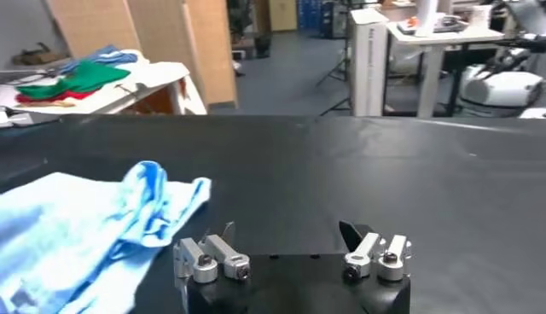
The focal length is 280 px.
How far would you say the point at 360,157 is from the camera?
0.435 m

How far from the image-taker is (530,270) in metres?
0.252

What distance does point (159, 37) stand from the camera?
217.6cm

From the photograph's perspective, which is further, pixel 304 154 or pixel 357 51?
pixel 357 51

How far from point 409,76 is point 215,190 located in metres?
3.328

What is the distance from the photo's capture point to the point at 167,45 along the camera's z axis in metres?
2.191

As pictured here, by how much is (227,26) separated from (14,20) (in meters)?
2.635

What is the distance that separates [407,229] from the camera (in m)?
0.305

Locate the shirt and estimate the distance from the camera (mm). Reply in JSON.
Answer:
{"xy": [85, 230], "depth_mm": 323}

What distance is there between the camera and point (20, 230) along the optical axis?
31.1 cm

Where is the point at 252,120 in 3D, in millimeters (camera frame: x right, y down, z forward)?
(-48, -86, 592)

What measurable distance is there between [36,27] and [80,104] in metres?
3.712

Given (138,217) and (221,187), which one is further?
(221,187)

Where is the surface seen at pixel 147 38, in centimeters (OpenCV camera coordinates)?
(-101.6, -97.9, 221.8)

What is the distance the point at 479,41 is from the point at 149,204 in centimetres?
125.7

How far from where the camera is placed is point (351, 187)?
14.84 inches

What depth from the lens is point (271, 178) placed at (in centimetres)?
41.1

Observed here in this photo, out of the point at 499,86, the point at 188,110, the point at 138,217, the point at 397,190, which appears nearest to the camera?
the point at 138,217
